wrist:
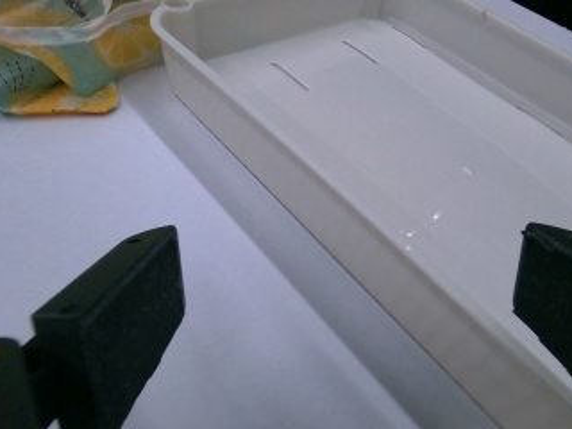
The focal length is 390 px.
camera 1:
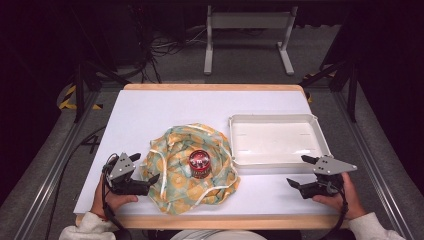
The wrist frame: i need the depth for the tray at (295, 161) Approx. 149 mm
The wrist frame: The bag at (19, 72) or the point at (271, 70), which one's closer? The bag at (19, 72)
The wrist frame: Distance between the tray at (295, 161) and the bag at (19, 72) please Approx. 145 mm
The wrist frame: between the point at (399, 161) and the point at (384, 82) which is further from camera The point at (384, 82)
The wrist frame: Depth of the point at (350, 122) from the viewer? Approx. 223 mm
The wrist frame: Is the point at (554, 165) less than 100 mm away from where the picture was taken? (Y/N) N
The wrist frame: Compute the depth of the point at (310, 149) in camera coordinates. Approx. 205 mm
